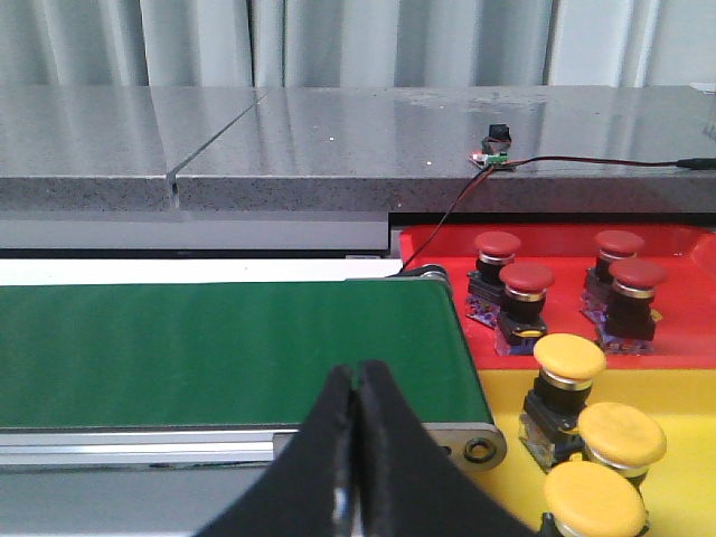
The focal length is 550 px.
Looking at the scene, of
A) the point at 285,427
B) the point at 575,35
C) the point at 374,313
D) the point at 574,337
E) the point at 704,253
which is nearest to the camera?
the point at 285,427

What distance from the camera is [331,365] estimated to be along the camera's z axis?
318 millimetres

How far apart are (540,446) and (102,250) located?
1.643 feet

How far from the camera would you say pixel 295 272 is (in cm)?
57.7

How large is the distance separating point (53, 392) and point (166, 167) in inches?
13.15

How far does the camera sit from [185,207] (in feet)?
1.890

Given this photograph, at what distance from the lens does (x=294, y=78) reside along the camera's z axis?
43.63 inches

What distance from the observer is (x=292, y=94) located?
102.3cm

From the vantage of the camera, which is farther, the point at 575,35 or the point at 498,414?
the point at 575,35

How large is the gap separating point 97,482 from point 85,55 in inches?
42.17

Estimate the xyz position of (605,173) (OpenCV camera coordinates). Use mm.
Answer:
(253, -82, 559)

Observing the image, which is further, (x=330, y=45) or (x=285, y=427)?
(x=330, y=45)

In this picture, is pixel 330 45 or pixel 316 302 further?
pixel 330 45

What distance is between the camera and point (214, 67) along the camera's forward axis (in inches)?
43.67

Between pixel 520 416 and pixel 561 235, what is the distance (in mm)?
292

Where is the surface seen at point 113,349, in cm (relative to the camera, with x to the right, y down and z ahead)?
(-14.5, 5.6, 33.4)

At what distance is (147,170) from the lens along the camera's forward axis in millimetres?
578

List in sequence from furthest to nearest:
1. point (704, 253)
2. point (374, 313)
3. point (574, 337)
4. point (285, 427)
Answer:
point (704, 253), point (374, 313), point (574, 337), point (285, 427)

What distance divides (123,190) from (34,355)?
0.272 m

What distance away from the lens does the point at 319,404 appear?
9.4cm

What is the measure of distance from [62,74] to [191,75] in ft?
0.850

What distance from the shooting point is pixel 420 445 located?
81 mm

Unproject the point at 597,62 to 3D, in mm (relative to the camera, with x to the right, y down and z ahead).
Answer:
(486, -386, 1108)
